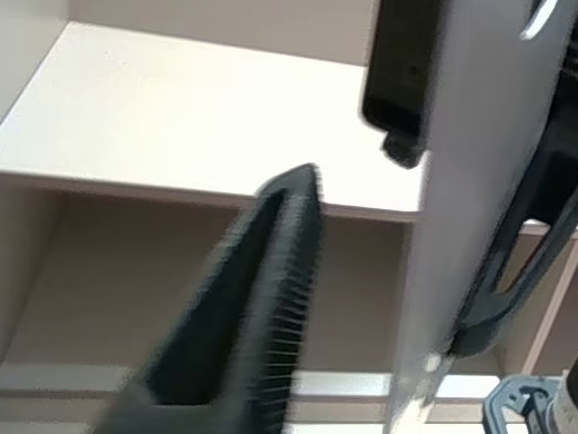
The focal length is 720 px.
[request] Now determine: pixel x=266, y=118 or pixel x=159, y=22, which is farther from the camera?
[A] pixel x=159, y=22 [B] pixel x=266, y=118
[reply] A
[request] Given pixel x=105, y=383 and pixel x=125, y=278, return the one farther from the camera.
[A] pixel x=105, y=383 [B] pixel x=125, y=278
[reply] B
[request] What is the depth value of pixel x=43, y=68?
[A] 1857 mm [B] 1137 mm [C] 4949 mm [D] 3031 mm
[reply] B
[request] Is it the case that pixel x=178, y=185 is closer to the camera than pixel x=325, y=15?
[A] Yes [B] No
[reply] A
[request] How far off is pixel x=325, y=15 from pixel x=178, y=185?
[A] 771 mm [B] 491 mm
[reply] B
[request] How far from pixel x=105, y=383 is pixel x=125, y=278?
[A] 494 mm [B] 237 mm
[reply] B
